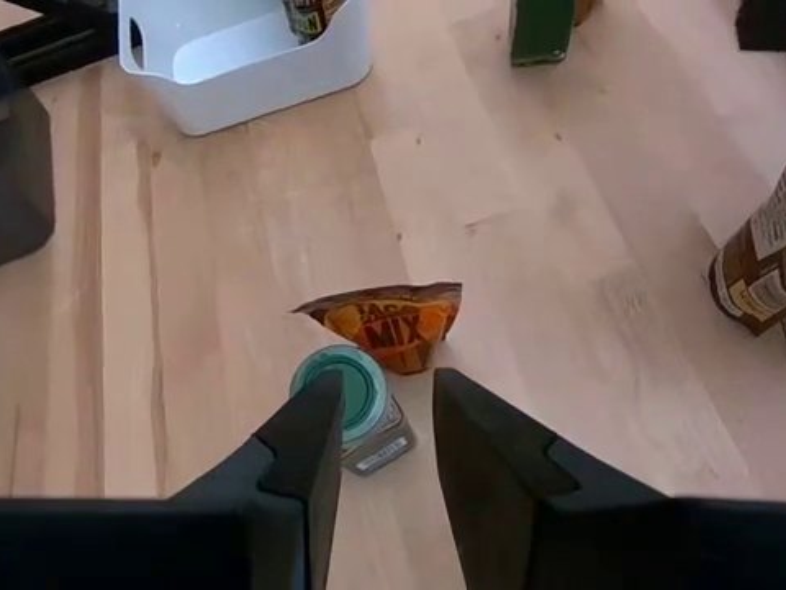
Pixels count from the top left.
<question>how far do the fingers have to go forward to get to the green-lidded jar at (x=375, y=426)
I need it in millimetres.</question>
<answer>102</answer>
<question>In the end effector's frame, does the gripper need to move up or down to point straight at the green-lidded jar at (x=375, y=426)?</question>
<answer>down</answer>
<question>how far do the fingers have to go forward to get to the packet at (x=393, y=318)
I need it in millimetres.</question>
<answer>174</answer>
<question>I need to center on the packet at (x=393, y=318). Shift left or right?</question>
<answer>right</answer>
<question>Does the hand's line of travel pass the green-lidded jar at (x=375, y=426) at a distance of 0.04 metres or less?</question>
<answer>No</answer>
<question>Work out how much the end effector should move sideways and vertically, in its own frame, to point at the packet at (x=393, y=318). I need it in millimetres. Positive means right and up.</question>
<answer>[21, -59]</answer>
